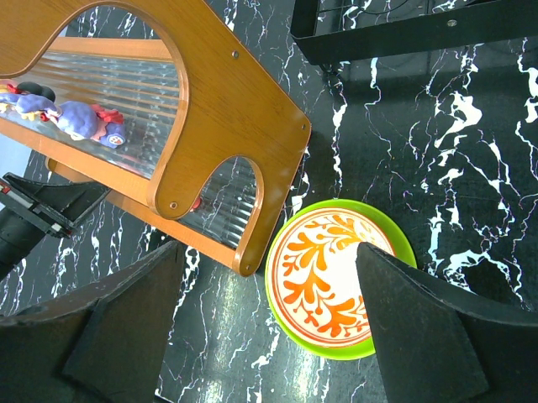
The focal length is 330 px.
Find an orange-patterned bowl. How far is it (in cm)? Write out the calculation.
Pixel: (313, 289)
Opposite edges: (301, 345), (368, 205)
Size in pixels = √((368 − 301)² + (345 − 205)²) = 155 px
Real size ≈ 14.6 cm
Depth = focal length × real size / size in pixels = 330 × 14.6 / 155 = 31.1 cm
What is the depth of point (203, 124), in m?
0.249
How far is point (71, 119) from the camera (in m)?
0.263
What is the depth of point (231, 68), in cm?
25.6
